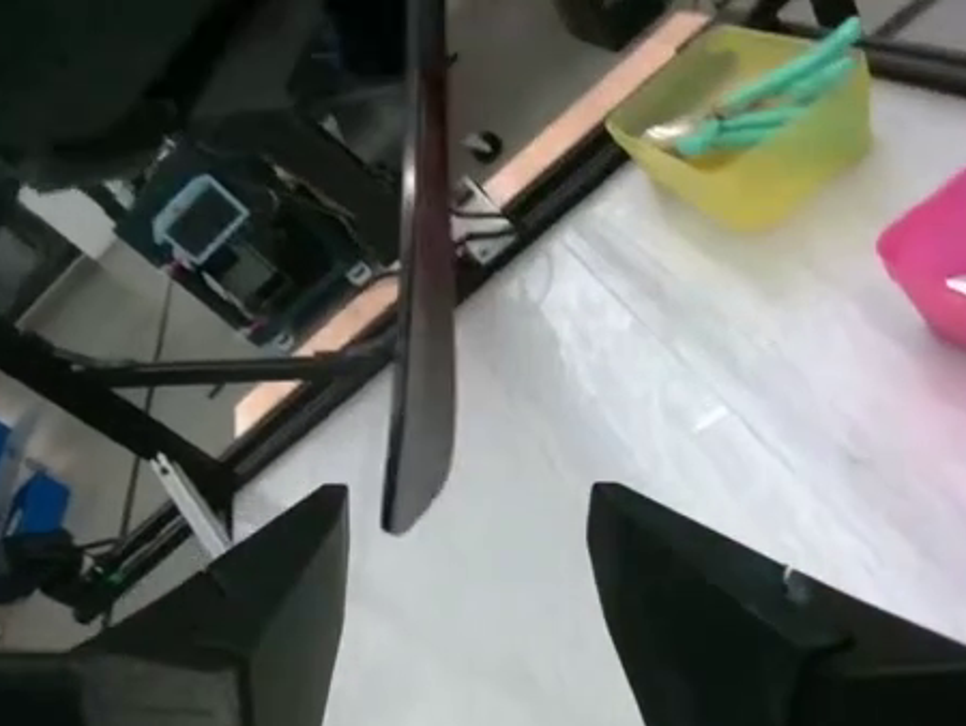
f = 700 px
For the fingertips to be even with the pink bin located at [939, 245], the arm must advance 29 cm.
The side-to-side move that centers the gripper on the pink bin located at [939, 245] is 29 cm to the right.
